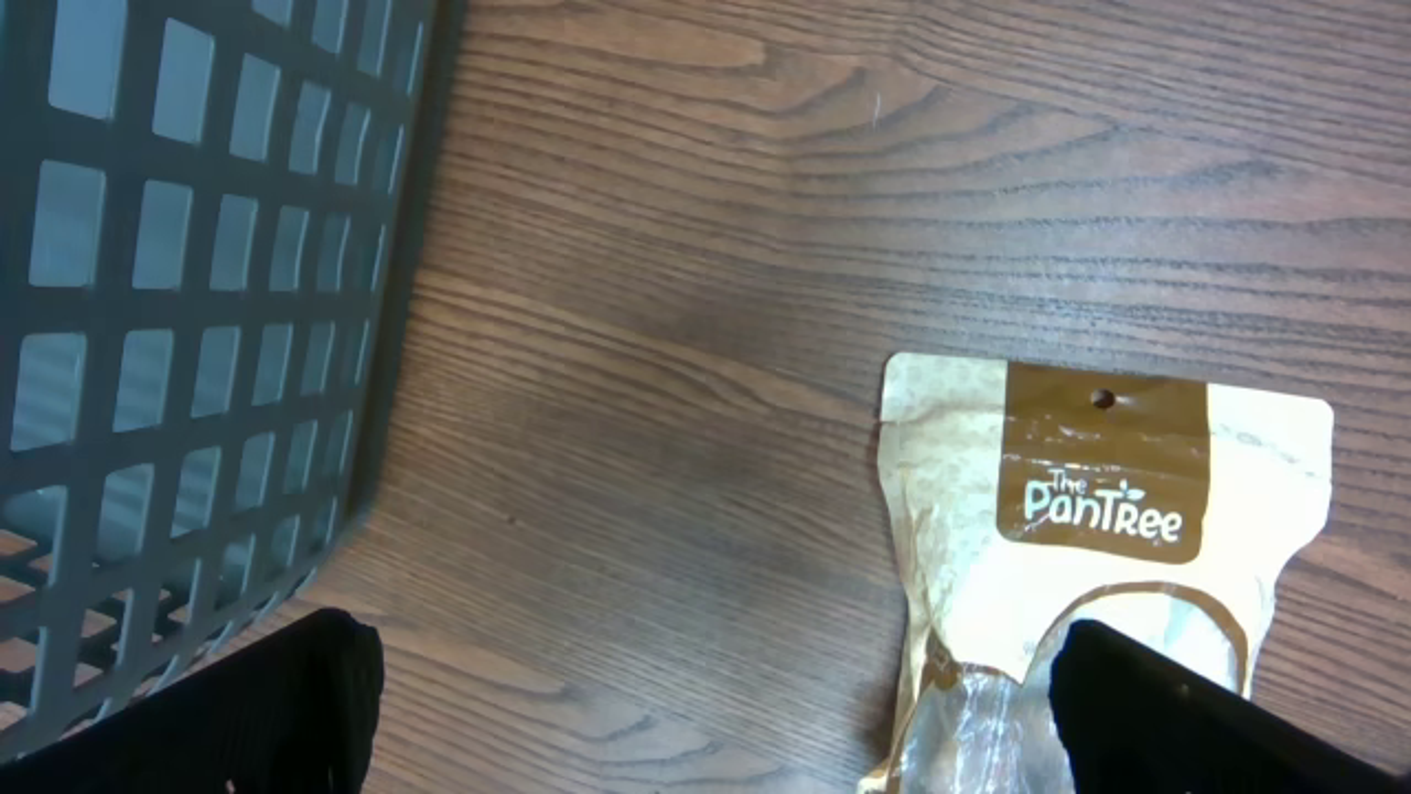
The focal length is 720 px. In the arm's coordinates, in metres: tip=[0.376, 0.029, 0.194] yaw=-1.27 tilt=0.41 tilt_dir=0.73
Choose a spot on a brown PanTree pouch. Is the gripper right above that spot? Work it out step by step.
Brown PanTree pouch: at (1110, 497)
Where the gripper would land: (795, 442)
Error right in the image ≈ 0.110 m
Error up in the image ≈ -0.012 m
Image right, in the arm's axes = (cos(yaw), sin(yaw)) = (cos(-1.27), sin(-1.27)) = (0.296, -0.955)
Image up, in the arm's axes = (-sin(yaw), cos(yaw)) = (0.955, 0.296)
Move = error right * image right + error up * image up = 0.110 * (0.296, -0.955) + (-0.012) * (0.955, 0.296) = (0.021, -0.109) m
Target = tip + move = (0.376, 0.029) + (0.021, -0.109) = (0.397, -0.080) m
Distance to move = sqrt(0.021^2 + (-0.109)^2) = 0.111 m
Lined up (within 0.02 m)? 0.111 >= 0.02, so no
